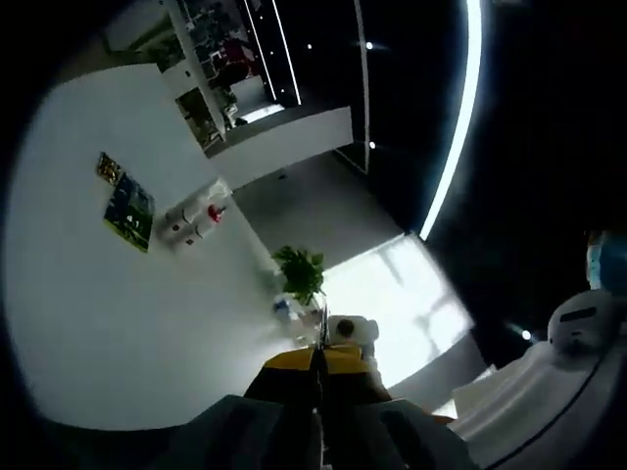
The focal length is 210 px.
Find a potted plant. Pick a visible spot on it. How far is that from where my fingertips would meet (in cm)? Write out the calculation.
Where the fingertips would meet: at (316, 335), depth ≈ 12.4 cm
Potted plant: at (301, 268), depth ≈ 121.1 cm
Forward = object depth − fingertip depth = 121.1 − 12.4 = 108.7 cm
Right of the fingertips ≈ -11.3 cm
Down from the fingertips ≈ 2.5 cm
Straight-line distance = √(forward² + right² + down²) = √(108.7² + (-11.3)² + 2.5²) = 109.3 cm
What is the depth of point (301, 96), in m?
3.742
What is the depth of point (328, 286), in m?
2.648
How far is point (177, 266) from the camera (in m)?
0.388
